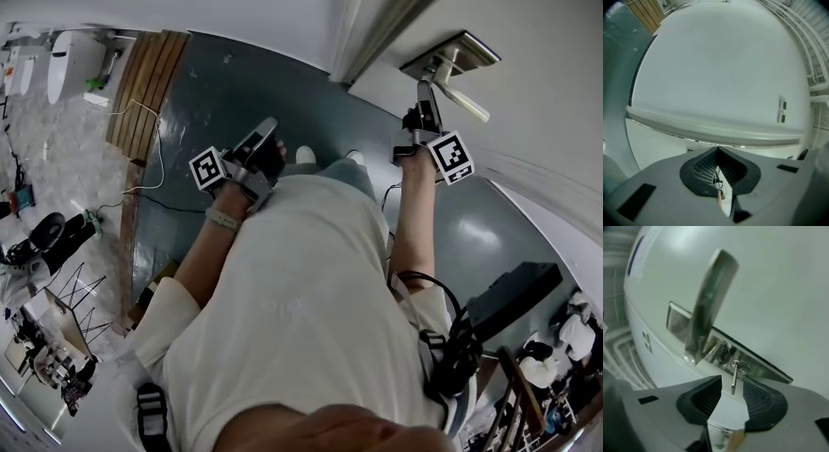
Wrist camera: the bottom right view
dist the point at x=731, y=370 to the silver lock plate at x=762, y=367: 0.069 meters.
the point at x=728, y=371 ↔ the point at x=779, y=318 distance: 0.150 meters.
the silver lock plate at x=762, y=367 vs the point at x=696, y=383 nearer: The point at x=696, y=383.
straight-line distance the point at x=696, y=383 to the point at x=685, y=303: 0.153 meters.
estimated depth of the point at x=731, y=370: 0.161 meters.
distance camera to the point at x=728, y=371: 0.164 meters.
the point at x=685, y=303/the point at x=779, y=318 farther from lens: The point at x=685, y=303.
